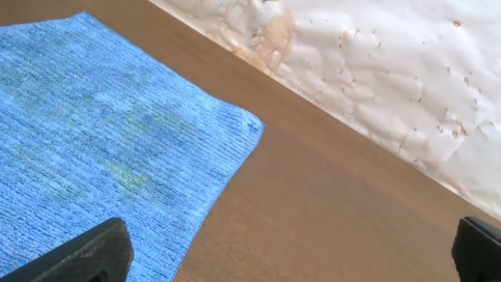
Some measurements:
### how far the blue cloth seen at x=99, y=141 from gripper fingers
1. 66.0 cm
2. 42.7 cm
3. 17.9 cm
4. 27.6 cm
4. 27.6 cm

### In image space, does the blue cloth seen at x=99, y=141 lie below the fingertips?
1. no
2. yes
1. no

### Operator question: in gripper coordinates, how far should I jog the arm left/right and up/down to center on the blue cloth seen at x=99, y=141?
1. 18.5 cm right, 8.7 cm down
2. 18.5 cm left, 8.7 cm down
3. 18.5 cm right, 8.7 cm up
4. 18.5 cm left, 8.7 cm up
2. 18.5 cm left, 8.7 cm down

